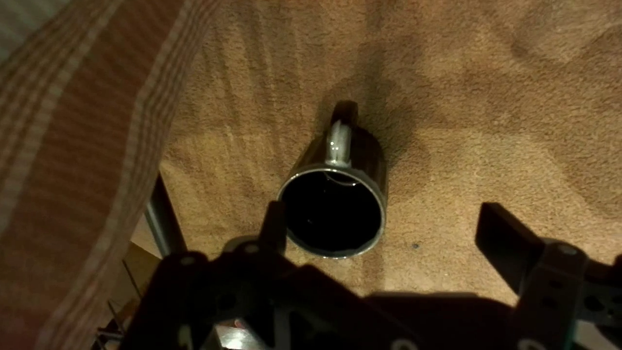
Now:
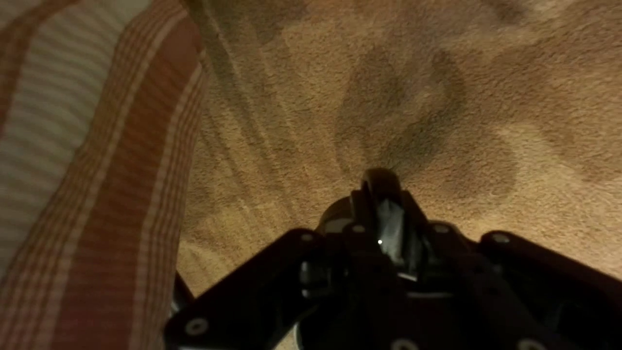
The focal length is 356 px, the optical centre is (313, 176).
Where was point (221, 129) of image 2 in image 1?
[224, 44]
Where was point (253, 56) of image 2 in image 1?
out of view
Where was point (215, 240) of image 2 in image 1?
[190, 162]
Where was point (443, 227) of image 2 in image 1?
on the gripper
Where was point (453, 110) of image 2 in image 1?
[463, 81]
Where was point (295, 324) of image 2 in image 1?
on the gripper
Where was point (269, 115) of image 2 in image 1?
[279, 42]
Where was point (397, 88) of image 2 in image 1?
[416, 45]
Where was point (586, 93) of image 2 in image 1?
[592, 93]
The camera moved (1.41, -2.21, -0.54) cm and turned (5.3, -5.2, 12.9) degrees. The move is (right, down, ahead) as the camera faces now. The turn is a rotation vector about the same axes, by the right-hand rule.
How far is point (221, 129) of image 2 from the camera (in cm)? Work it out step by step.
Match in image 1: (224, 44)
Lens distortion: small
With the camera's turn undone = (224, 44) rotated by (-5.3, 5.2, -12.9) degrees = (237, 101)
Shift in y = 101 - 129 = -28 px
Pixels from centre = 101 - 176 = -75 px
Depth = (focal length * move down - pixels from centre * move ahead) / shift = (356 * (-2.21) - (-75) * (-0.54)) / (-28) = (-786.76 - 40.5) / (-28) = -827.26 / (-28) = 29.5 cm
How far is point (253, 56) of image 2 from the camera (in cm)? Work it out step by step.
Match in image 1: out of view, so can't triangulate
Depth by eye ~ 26.3 cm
